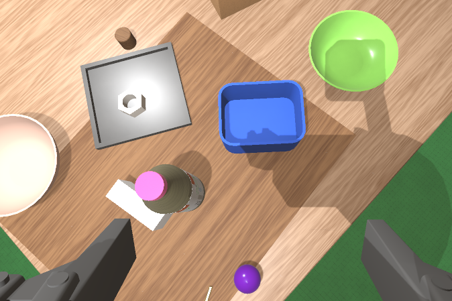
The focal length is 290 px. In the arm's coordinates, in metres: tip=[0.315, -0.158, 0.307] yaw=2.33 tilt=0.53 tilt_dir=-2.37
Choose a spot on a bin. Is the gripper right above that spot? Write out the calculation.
Bin: pixel (261, 116)
Where the gripper would land: (250, 212)
Error right in the image ~ 0.019 m
Error up in the image ~ 0.158 m
Image right, in the arm's axes = (cos(yaw), sin(yaw)) = (cos(2.33), sin(2.33)) = (-0.688, 0.725)
Image up, in the arm's axes = (-sin(yaw), cos(yaw)) = (-0.725, -0.688)
Move = error right * image right + error up * image up = 0.019 * (-0.688, 0.725) + 0.158 * (-0.725, -0.688) = (-0.128, -0.095) m
Target = tip + move = (0.315, -0.158) + (-0.128, -0.095) = (0.187, -0.253) m
Length of the move = sqrt((-0.128)**2 + (-0.095)**2) = 0.159 m
Lined up (within 0.02 m)? 0.159 >= 0.02, so no
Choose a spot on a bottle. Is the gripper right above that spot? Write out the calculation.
Bottle: pixel (170, 190)
Where the gripper would land: (250, 212)
Error right in the image ~ -0.088 m
Error up in the image ~ 0.028 m
Image right, in the arm's axes = (cos(yaw), sin(yaw)) = (cos(2.33), sin(2.33)) = (-0.688, 0.725)
Image up, in the arm's axes = (-sin(yaw), cos(yaw)) = (-0.725, -0.688)
Move = error right * image right + error up * image up = -0.088 * (-0.688, 0.725) + 0.028 * (-0.725, -0.688) = (0.040, -0.083) m
Target = tip + move = (0.315, -0.158) + (0.040, -0.083) = (0.355, -0.241) m
Length of the move = sqrt(0.040**2 + (-0.083)**2) = 0.092 m
Lined up (within 0.02 m)? 0.092 >= 0.02, so no
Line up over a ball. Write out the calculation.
Ball: pixel (247, 279)
Where the gripper would land: (250, 212)
Error right in the image ~ -0.005 m
Error up in the image ~ -0.090 m
Image right, in the arm's axes = (cos(yaw), sin(yaw)) = (cos(2.33), sin(2.33)) = (-0.688, 0.725)
Image up, in the arm's axes = (-sin(yaw), cos(yaw)) = (-0.725, -0.688)
Move = error right * image right + error up * image up = -0.005 * (-0.688, 0.725) + (-0.090) * (-0.725, -0.688) = (0.069, 0.058) m
Target = tip + move = (0.315, -0.158) + (0.069, 0.058) = (0.384, -0.100) m
Length of the move = sqrt(0.069**2 + 0.058**2) = 0.090 m
Lined up before moving (within 0.02 m)? 0.090 >= 0.02, so no
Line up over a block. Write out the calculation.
Block: pixel (135, 205)
Where the gripper would land: (250, 212)
Error right in the image ~ -0.167 m
Error up in the image ~ 0.011 m
Image right, in the arm's axes = (cos(yaw), sin(yaw)) = (cos(2.33), sin(2.33)) = (-0.688, 0.725)
Image up, in the arm's axes = (-sin(yaw), cos(yaw)) = (-0.725, -0.688)
Move = error right * image right + error up * image up = -0.167 * (-0.688, 0.725) + 0.011 * (-0.725, -0.688) = (0.107, -0.129) m
Target = tip + move = (0.315, -0.158) + (0.107, -0.129) = (0.422, -0.287) m
Length of the move = sqrt(0.107**2 + (-0.129)**2) = 0.168 m
Lined up before moving (within 0.02 m)? 0.168 >= 0.02, so no
